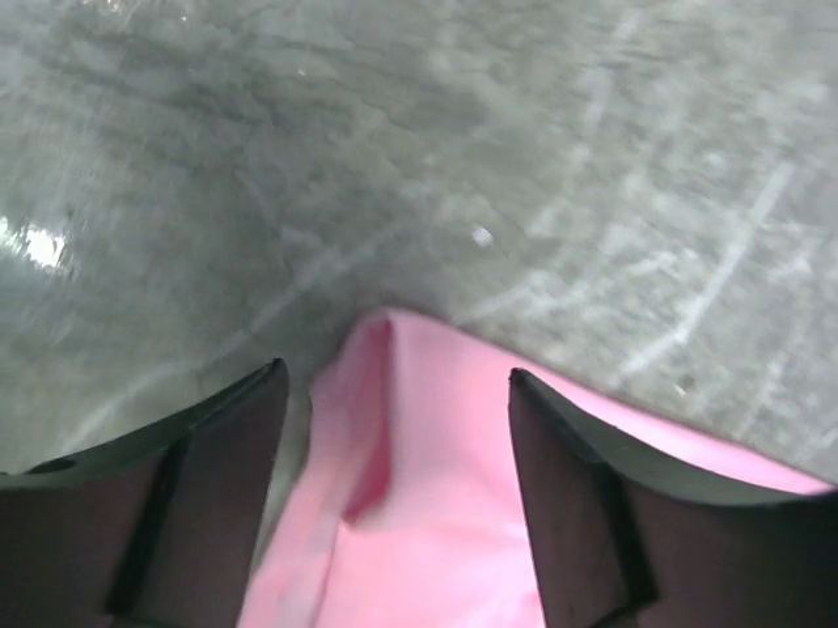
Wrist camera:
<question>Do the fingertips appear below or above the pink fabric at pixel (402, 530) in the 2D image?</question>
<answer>The fingertips appear above the pink fabric at pixel (402, 530) in the 2D image.</answer>
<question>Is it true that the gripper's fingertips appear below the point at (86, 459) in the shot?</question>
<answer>No.</answer>
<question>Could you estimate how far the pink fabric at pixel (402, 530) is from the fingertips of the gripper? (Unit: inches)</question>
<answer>4.9 inches from the fingertips.</answer>
